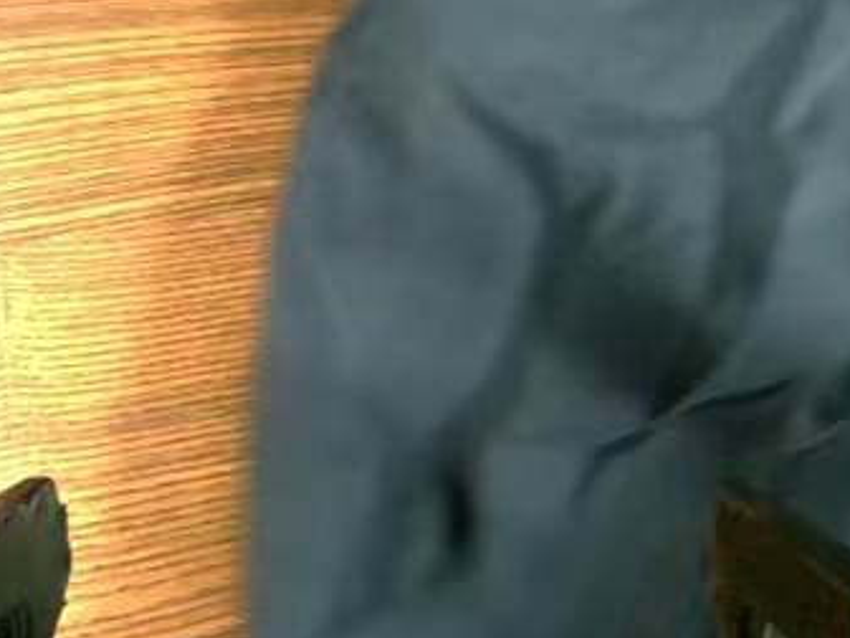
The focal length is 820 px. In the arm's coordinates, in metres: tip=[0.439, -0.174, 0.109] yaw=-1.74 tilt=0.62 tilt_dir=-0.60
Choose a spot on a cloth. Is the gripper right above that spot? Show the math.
Cloth: at (742, 218)
Spot straight below the gripper: (254, 407)
Error right in the image: about 0.145 m
Error up in the image: about 0.054 m
Image right, in the arm's axes = (cos(yaw), sin(yaw)) = (cos(-1.74), sin(-1.74)) = (-0.168, -0.986)
Image up, in the arm's axes = (-sin(yaw), cos(yaw)) = (0.986, -0.168)
Move = error right * image right + error up * image up = 0.145 * (-0.168, -0.986) + 0.054 * (0.986, -0.168) = (0.029, -0.152) m
Target = tip + move = (0.439, -0.174) + (0.029, -0.152) = (0.468, -0.326) m
Distance to move = sqrt(0.029^2 + (-0.152)^2) = 0.155 m
Lined up (within 0.02 m)? 0.155 >= 0.02, so no
